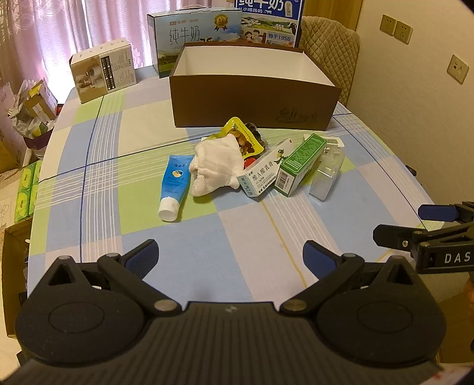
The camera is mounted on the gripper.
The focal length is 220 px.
> Pretend the robot grabs the green carton at (x=301, y=164) and brings it to the white cloth at (x=215, y=166). Does the gripper carry it left or right in the frame?
Left.
> Considering only the image's vertical axis, to reach the brown box at (x=252, y=98), which way does the blue tube at (x=175, y=187) need to move?
Up.
> To get the blue tube at (x=175, y=187) over to the brown box at (x=252, y=98), would it have to go right or left in the image?
Right.
> How do I get the white cloth at (x=215, y=166) to the location of the yellow snack pack at (x=241, y=135)? Answer in camera directions: left/right, up/down, forward/back. I need it in inches.
Right: 1.6 inches, up: 2.3 inches and forward: 2.4 inches.
